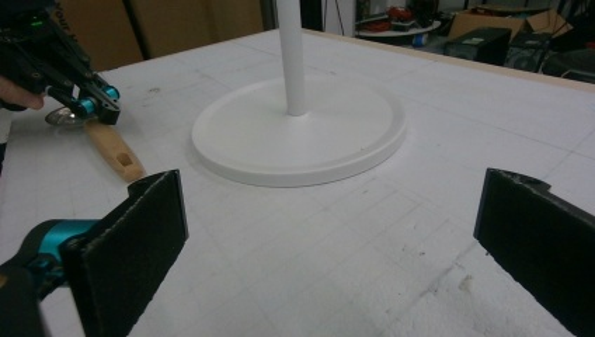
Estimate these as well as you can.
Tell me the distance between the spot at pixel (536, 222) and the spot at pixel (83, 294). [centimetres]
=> 9.7 cm.
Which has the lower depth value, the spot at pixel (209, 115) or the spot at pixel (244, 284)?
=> The spot at pixel (244, 284).
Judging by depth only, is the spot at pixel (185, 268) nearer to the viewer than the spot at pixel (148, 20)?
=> Yes.
